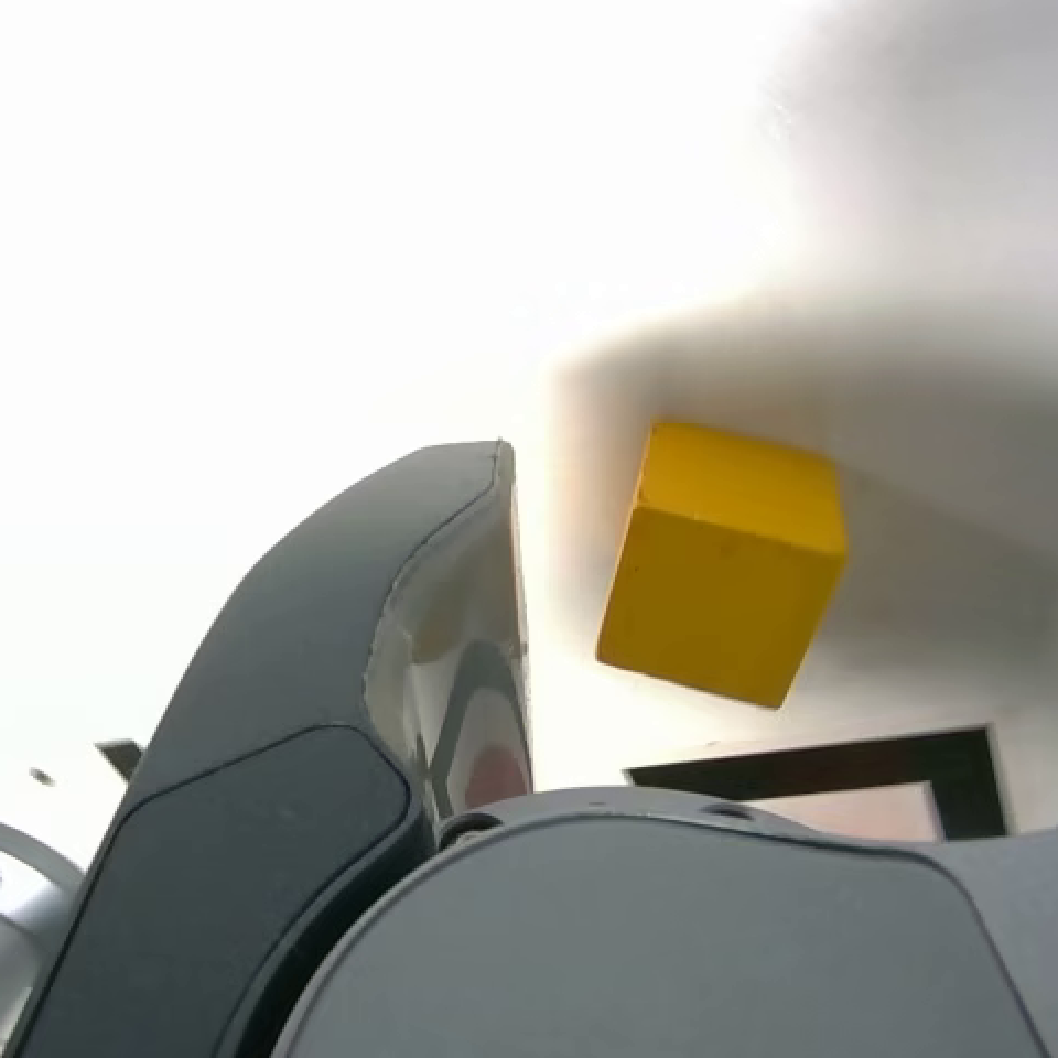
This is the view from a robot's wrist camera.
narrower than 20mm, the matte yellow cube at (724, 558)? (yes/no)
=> no
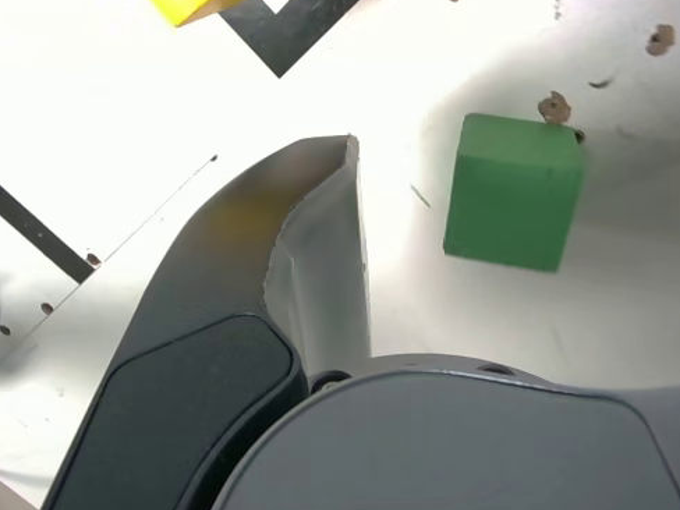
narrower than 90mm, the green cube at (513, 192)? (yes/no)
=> yes
